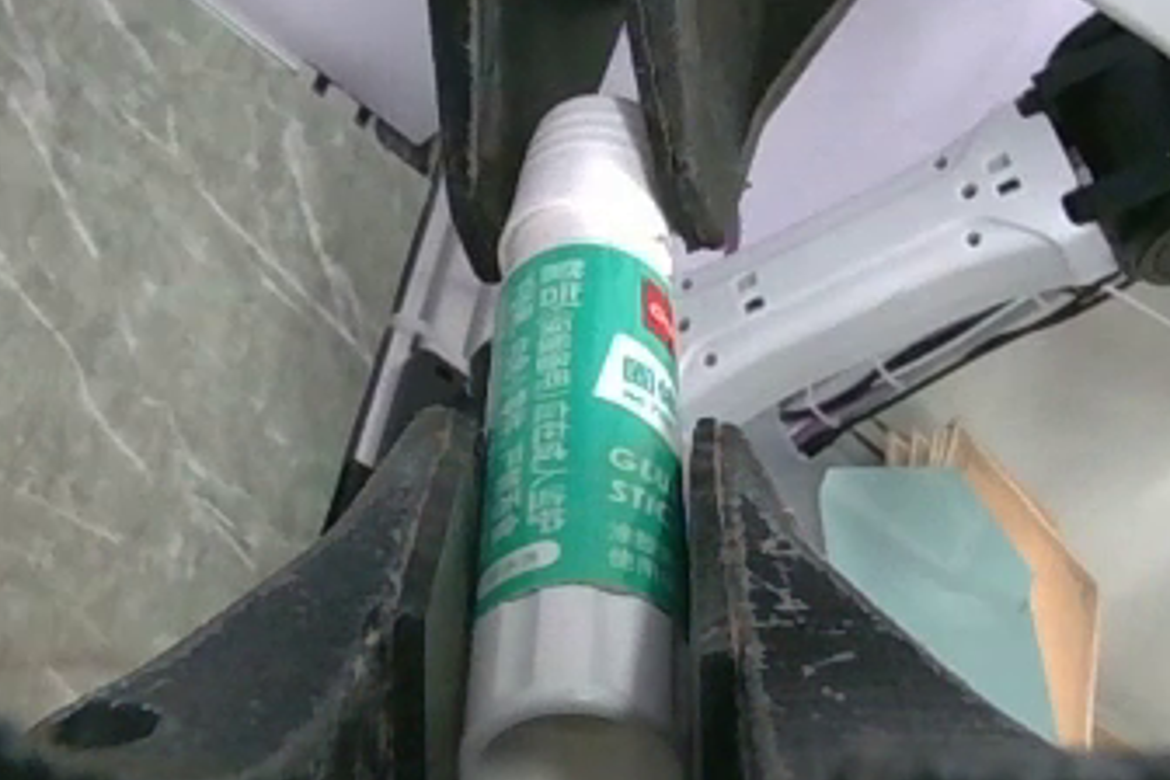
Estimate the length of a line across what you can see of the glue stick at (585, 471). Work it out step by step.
Real size ~ 1.6 cm
Edge pixels: (489, 471), (677, 471)
Size in the image = 677 - 489 = 188 px
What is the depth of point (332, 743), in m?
0.071
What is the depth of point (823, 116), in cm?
87.0
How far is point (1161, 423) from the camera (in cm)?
128.1
